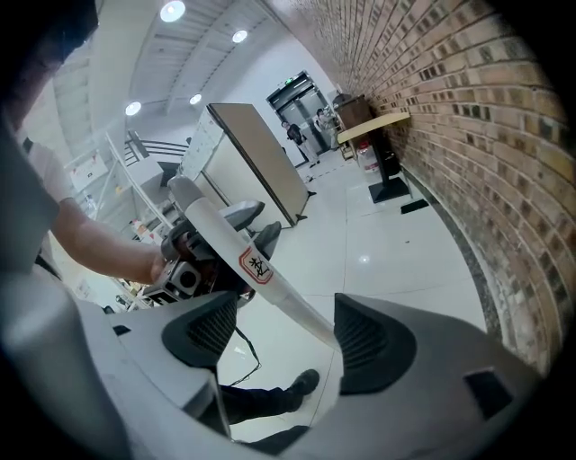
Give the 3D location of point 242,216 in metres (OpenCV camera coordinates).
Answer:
(-0.042, -0.011, 0.134)

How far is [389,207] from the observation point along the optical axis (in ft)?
3.562

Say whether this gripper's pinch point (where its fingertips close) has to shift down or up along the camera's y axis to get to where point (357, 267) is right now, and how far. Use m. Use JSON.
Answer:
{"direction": "down", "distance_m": 0.224}

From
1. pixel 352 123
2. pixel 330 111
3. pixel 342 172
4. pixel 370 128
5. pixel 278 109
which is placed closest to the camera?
pixel 370 128

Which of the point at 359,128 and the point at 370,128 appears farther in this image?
the point at 359,128

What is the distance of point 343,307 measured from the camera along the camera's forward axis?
73mm

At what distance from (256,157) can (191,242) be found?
1.583 m

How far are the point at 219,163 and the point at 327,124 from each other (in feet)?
15.644

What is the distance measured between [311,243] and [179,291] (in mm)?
1306

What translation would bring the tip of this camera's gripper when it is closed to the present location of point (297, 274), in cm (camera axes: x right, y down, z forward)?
(12.7, 35.2, 104.1)

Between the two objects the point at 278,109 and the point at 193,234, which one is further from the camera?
the point at 278,109

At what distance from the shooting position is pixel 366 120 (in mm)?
1266

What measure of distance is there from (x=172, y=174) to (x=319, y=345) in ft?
16.933

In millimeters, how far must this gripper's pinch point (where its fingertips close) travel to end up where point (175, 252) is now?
129

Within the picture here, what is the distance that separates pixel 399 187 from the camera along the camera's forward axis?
44.78 inches

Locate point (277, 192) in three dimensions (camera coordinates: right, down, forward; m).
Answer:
(-0.076, -0.444, 1.654)

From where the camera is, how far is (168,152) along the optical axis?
126.06 inches

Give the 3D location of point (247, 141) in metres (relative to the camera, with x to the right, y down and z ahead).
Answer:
(-0.423, -1.032, 1.421)

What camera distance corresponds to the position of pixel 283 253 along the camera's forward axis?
4.960 feet

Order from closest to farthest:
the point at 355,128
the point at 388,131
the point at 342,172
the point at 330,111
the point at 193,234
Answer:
1. the point at 193,234
2. the point at 355,128
3. the point at 388,131
4. the point at 342,172
5. the point at 330,111

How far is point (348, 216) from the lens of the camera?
4.383 feet

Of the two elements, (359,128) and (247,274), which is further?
(359,128)

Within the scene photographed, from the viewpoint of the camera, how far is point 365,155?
137.2 centimetres

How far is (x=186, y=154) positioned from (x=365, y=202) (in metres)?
2.624

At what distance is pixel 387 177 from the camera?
1.172 meters

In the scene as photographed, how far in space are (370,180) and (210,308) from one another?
2016 mm

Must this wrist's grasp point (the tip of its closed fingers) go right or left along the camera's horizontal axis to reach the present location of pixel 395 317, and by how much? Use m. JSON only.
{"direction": "right", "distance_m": 0.058}
